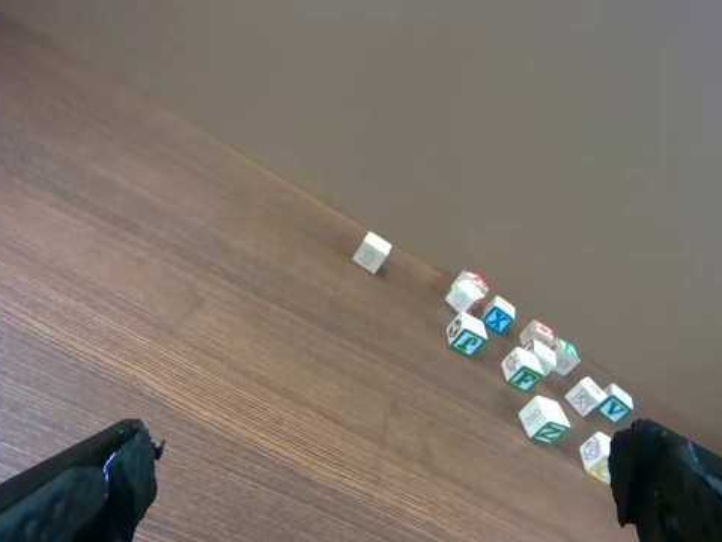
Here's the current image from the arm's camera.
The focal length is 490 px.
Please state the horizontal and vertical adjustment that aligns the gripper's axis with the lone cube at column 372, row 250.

The alignment correction needed for the lone cube at column 372, row 250 in the gripper's frame is 2.2 centimetres left and 14.2 centimetres down.

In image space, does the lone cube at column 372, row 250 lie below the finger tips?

No.

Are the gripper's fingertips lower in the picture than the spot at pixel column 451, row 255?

Yes.

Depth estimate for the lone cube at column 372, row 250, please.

The camera is 53.3 centimetres from the lone cube at column 372, row 250.

